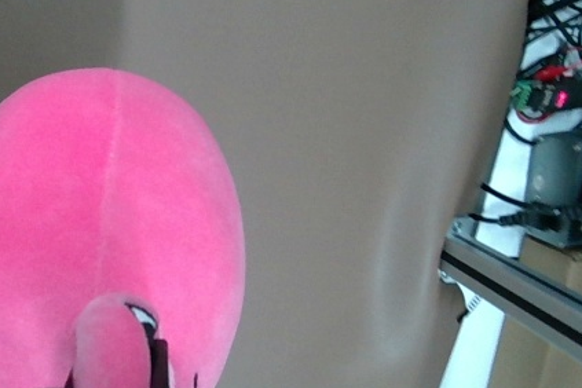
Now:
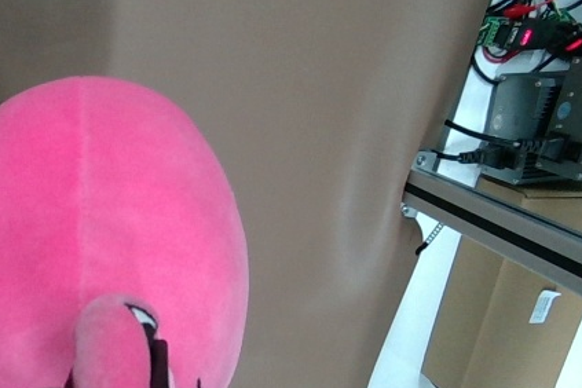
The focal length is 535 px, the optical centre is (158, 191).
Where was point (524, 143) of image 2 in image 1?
[565, 211]
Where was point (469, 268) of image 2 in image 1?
[520, 330]
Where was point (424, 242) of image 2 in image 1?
[466, 309]
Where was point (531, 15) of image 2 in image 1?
[567, 75]
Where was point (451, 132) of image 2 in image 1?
[489, 196]
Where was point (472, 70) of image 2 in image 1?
[507, 133]
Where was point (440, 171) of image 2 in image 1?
[479, 236]
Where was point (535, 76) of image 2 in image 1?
[575, 137]
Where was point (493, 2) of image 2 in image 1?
[523, 65]
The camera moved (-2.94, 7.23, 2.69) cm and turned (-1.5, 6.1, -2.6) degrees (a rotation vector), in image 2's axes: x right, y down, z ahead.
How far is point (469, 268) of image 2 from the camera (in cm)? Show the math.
In image 1: (520, 330)
Lens distortion: small
With the camera's turn undone = (520, 330) rotated by (1.5, -6.1, 2.6) degrees = (435, 321)
Disparity in y = 321 - 268 = 53 px
Pixels from centre = 321 - 191 = 130 px
Depth = (focal length × move down - pixels from centre × move ahead) / disparity = (535 × 7.23 - 130 × 2.69) / 53 = (3868.05 - 349.7) / 53 = 3518.35 / 53 = 66.4 cm
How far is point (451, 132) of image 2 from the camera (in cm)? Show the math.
In image 1: (489, 196)
Lens distortion: small
With the camera's turn undone = (489, 196) rotated by (1.5, -6.1, 2.6) degrees = (415, 195)
Disparity in y = 195 - 132 = 63 px
Pixels from centre = 195 - 191 = 4 px
Depth = (focal length × move down - pixels from centre × move ahead) / disparity = (535 × 7.23 - 4 × 2.69) / 63 = (3868.05 - 10.76) / 63 = 3857.29 / 63 = 61.2 cm
